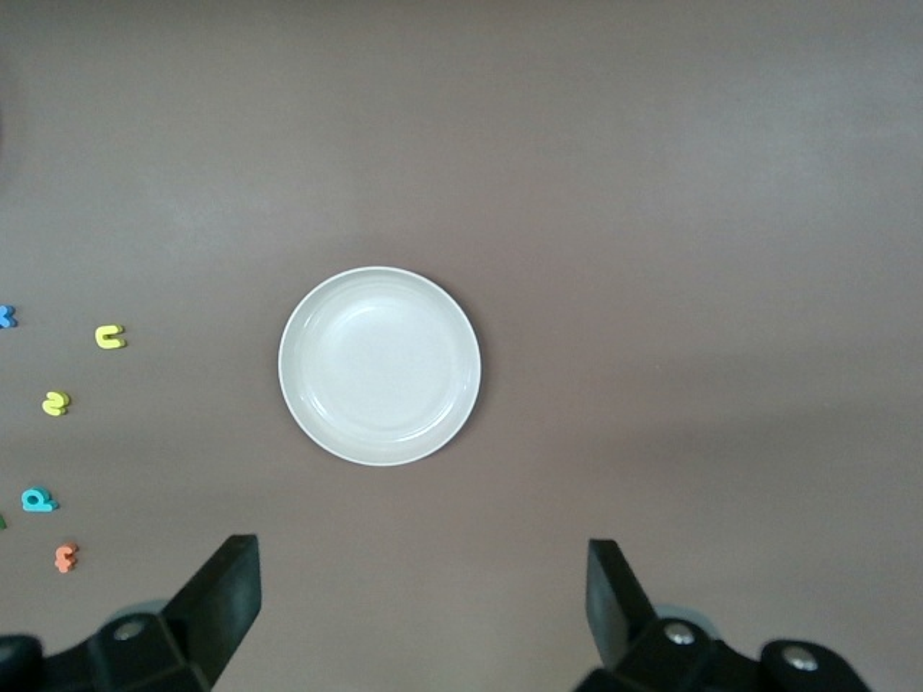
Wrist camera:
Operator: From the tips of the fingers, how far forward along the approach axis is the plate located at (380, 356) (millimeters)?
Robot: around 405 millimeters
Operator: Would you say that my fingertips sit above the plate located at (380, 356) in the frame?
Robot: no
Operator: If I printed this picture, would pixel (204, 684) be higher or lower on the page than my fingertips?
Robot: lower
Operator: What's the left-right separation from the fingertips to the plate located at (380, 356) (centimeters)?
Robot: 7.1 centimeters left
